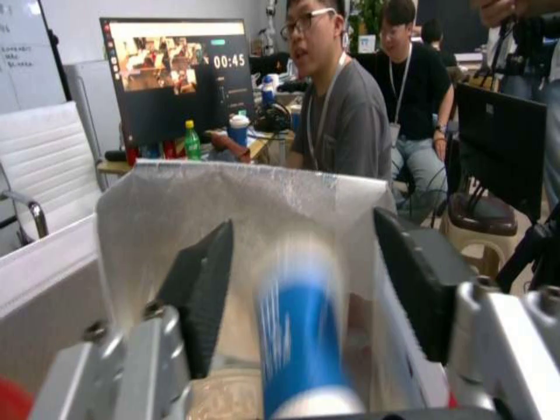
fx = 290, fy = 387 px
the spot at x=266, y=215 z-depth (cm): 31.5
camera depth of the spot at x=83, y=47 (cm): 227.1
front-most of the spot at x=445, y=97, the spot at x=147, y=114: spot at x=147, y=114
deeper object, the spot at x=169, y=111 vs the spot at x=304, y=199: spot at x=169, y=111
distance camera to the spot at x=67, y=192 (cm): 162.9
